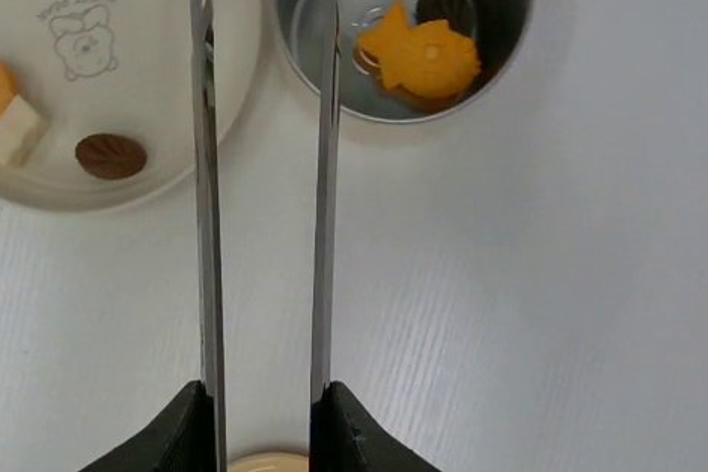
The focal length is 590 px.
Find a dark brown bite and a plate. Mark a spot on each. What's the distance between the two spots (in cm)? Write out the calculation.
Dark brown bite: pixel (110, 157), depth ≈ 30.9 cm
Plate: pixel (88, 18), depth ≈ 31.7 cm
Gap in the image plane ≈ 7.9 cm
Depth gap = 31.7 − 30.9 = 0.8 cm
Straight-line distance = √(gap in the image plane² + depth gap²) = √(7.9² + 0.8²) = 7.9 cm
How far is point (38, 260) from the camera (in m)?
0.335
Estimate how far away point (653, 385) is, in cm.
33.0
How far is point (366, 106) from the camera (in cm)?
31.6
